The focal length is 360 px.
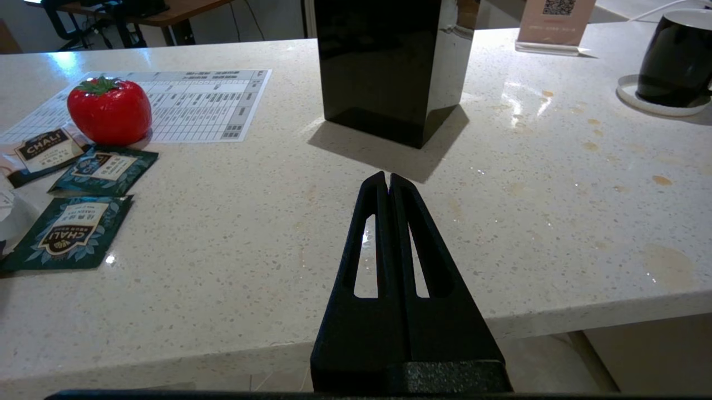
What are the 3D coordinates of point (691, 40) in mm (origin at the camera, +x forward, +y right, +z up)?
(422, 394, 199)

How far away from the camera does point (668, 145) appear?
0.41m

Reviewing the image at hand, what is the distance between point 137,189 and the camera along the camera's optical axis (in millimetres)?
371

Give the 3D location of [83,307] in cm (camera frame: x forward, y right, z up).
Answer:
(27.2, -20.4, -7.3)

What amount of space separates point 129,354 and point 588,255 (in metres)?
0.35

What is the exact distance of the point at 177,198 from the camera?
36.0 cm

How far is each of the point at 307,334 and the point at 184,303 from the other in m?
0.10

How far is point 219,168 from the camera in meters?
0.39

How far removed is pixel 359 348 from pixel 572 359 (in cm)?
124.5

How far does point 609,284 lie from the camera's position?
27.6 cm

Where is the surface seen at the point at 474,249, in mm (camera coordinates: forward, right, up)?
(304, 100, -33)

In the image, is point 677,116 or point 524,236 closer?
point 524,236

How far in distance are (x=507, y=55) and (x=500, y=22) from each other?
89.2 centimetres

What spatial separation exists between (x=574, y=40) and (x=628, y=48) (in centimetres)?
10.6

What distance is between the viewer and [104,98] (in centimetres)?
38.6

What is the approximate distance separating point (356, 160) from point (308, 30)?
1.61 meters

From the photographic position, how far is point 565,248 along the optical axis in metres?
0.30

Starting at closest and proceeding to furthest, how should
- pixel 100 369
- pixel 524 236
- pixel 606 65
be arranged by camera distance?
pixel 100 369 → pixel 524 236 → pixel 606 65

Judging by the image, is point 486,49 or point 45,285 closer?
point 45,285

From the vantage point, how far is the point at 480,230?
319 millimetres

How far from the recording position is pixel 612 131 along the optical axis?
1.426 ft

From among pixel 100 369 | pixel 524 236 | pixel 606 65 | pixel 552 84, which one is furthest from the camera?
pixel 606 65

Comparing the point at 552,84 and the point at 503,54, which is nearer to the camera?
the point at 552,84
